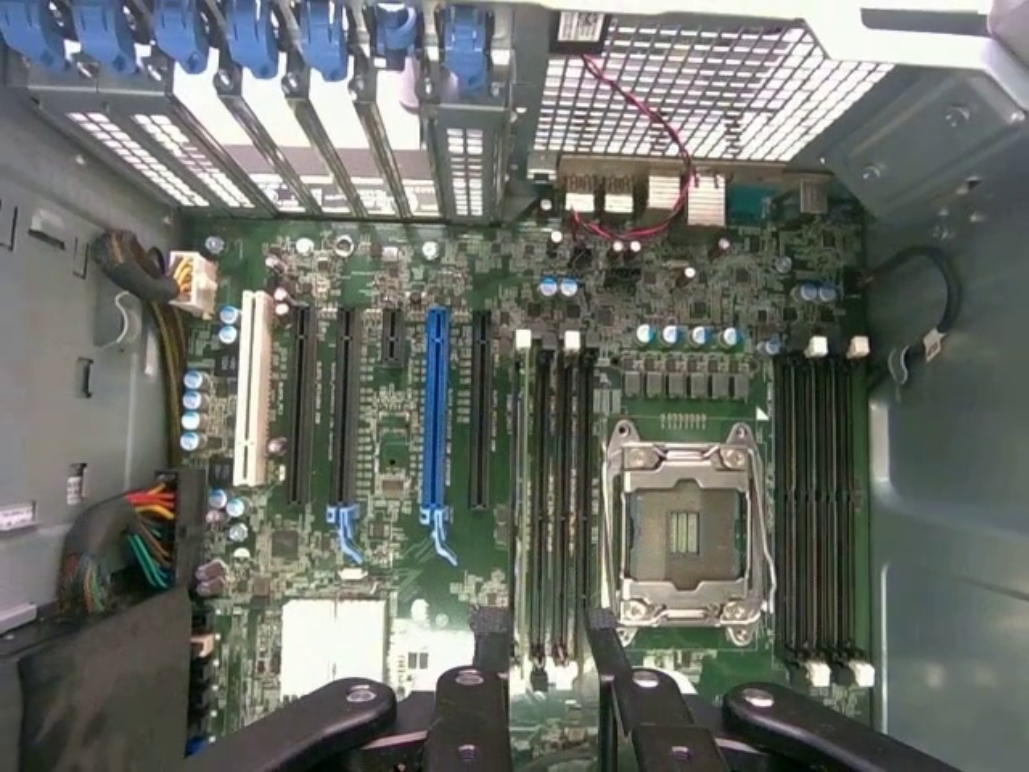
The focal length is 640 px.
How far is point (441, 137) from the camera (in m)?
0.21
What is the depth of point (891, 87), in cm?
21.0
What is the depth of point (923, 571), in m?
0.27
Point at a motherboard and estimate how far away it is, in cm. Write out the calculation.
Position in the image: (537, 418)
Edges: (211, 498), (866, 459)
Apparent span = sqrt((866 - 211)^2 + (498 - 459)^2) = 656 px
Real span: about 30.6 cm
Depth = focal length * real span / apparent span = 640 * 30.6 / 656 = 29.9 cm
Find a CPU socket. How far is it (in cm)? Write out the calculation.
Position in the image: (684, 534)
Edges: (685, 625), (690, 443)
Apparent span = sqrt((690 - 685)^2 + (625 - 443)^2) = 182 px
Real span: about 8.3 cm
Depth = focal length * real span / apparent span = 640 * 8.3 / 182 = 29.2 cm
